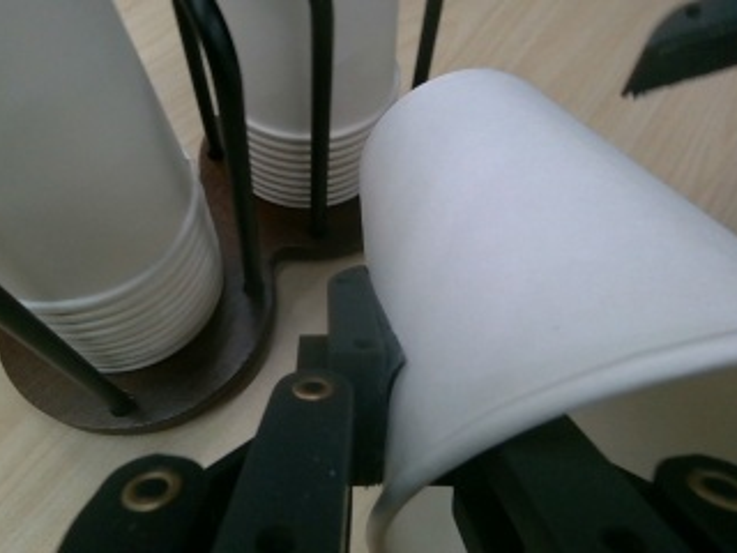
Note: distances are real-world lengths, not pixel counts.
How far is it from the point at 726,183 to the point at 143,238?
28.5 cm

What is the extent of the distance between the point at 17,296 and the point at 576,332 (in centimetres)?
13.6

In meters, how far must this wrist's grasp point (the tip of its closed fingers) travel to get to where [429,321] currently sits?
0.036

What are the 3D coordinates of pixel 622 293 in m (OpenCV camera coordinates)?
(0.031, 0.002, 0.064)

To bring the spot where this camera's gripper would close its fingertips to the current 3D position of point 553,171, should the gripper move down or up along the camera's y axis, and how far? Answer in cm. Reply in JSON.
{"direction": "up", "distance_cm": 2.5}

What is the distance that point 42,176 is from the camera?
102 mm

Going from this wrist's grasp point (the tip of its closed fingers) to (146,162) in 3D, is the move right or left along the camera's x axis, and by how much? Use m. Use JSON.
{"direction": "left", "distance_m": 0.057}

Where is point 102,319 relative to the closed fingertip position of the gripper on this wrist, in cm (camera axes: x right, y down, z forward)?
(-8.0, 0.5, 2.8)

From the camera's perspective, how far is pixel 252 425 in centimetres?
18.4

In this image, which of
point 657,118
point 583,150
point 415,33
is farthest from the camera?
point 415,33

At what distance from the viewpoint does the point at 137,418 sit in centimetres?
17.0

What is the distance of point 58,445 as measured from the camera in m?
0.172

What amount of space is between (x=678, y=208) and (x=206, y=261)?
5.43 inches

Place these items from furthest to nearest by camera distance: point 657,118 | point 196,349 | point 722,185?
1. point 657,118
2. point 722,185
3. point 196,349

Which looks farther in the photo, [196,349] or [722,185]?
[722,185]

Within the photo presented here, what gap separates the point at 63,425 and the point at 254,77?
144 millimetres

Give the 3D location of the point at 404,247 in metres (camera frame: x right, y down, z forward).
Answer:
(0.006, -0.005, 0.094)

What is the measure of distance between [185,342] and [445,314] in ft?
0.436

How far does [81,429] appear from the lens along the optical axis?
0.171 m

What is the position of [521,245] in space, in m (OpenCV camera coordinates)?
(0.022, -0.005, 0.075)

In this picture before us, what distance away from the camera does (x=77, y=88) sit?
97 millimetres

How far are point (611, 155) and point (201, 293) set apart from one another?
13.4cm

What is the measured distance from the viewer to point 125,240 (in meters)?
0.128

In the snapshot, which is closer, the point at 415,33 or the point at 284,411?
the point at 284,411

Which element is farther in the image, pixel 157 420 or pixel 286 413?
pixel 157 420

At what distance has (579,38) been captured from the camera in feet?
1.060

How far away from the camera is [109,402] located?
0.521 feet
